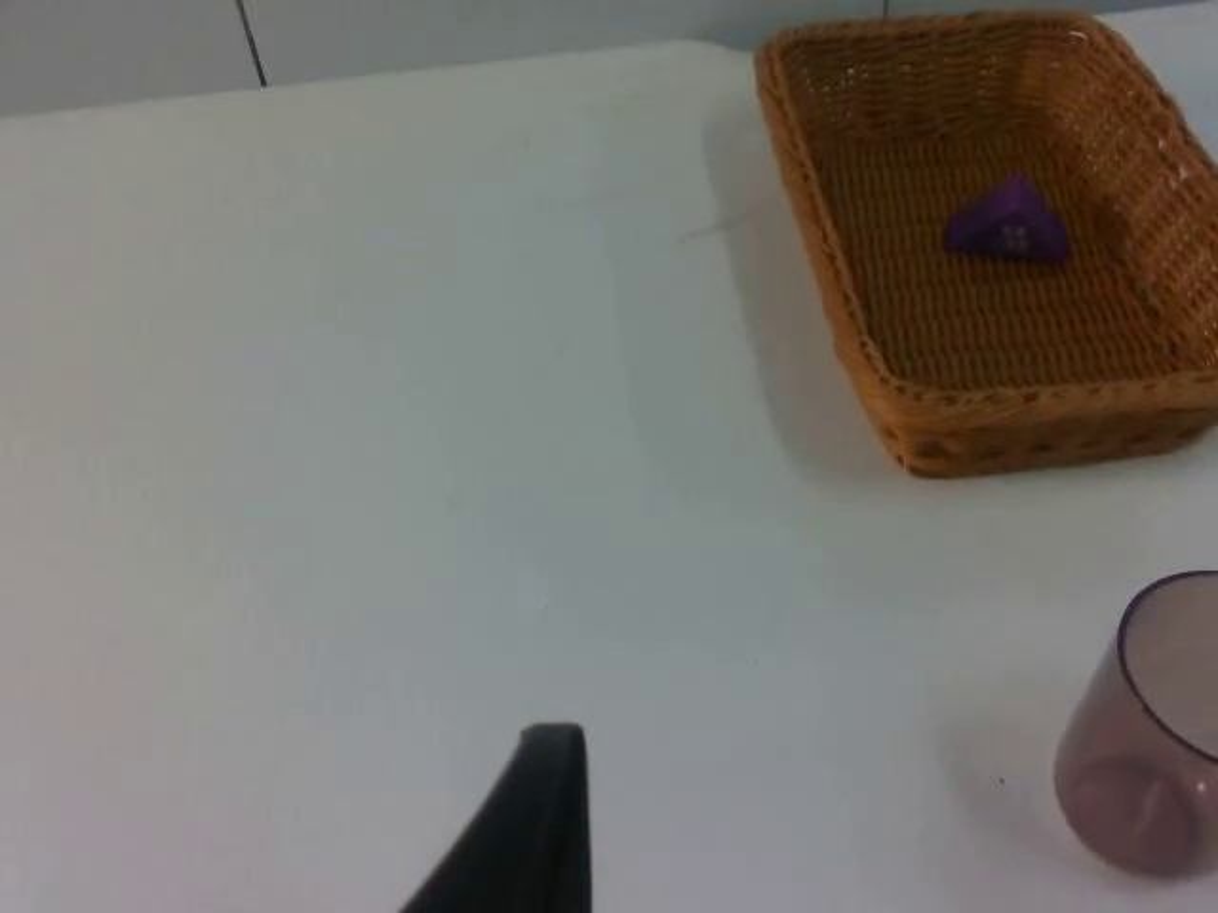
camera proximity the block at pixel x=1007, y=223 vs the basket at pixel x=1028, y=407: the basket
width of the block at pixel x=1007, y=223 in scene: 5cm
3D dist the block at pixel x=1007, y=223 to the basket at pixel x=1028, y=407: 16cm
